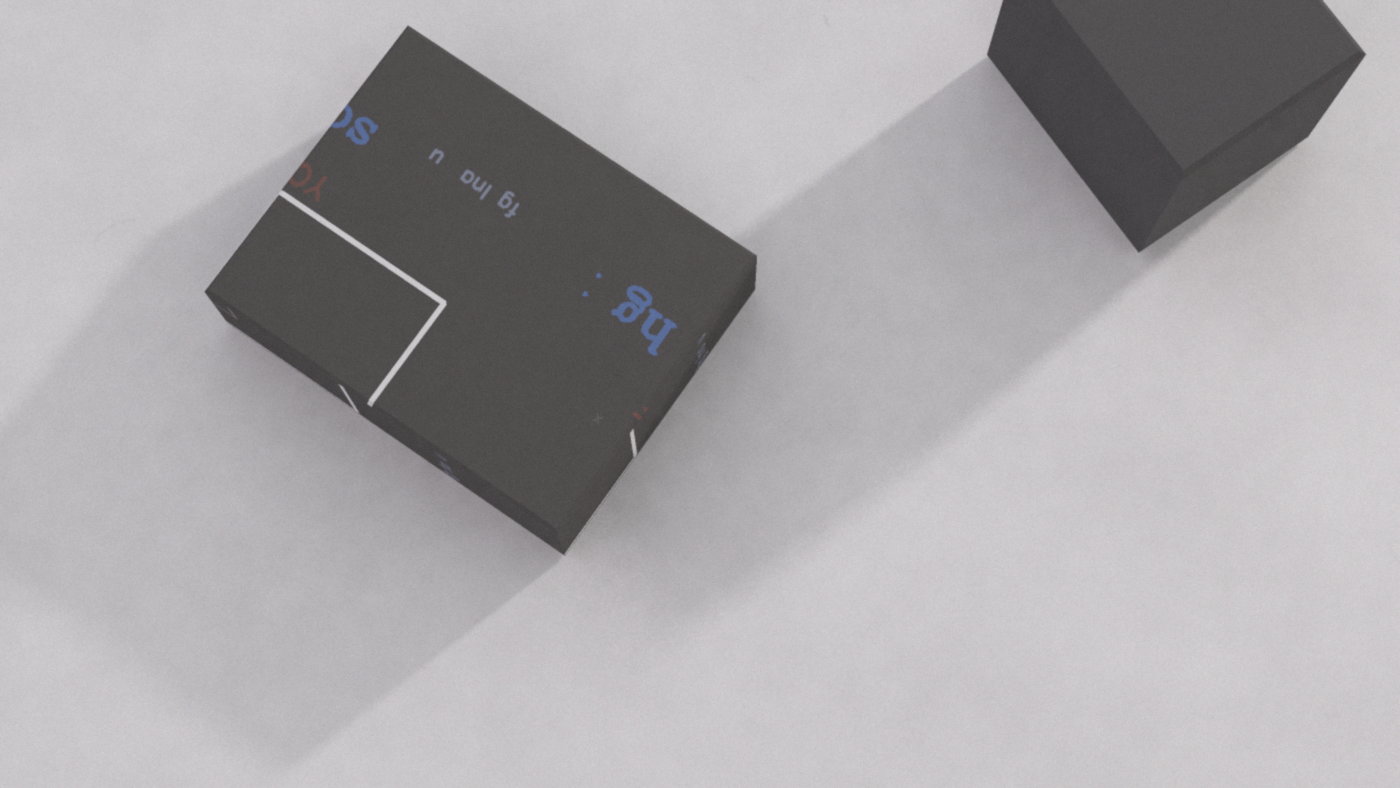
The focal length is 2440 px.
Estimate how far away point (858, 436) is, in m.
0.513
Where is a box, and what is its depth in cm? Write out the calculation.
Location: (485, 288)
Endpoints: (305, 160), (668, 410)
Size in the image = sqrt((668 - 305)**2 + (410 - 160)**2) = 441 px
True size ~ 9.0 cm
Depth = focal length * true size / size in the image = 2440 * 9.0 / 441 = 49.8 cm
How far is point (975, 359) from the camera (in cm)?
51.6
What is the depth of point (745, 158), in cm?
52.7
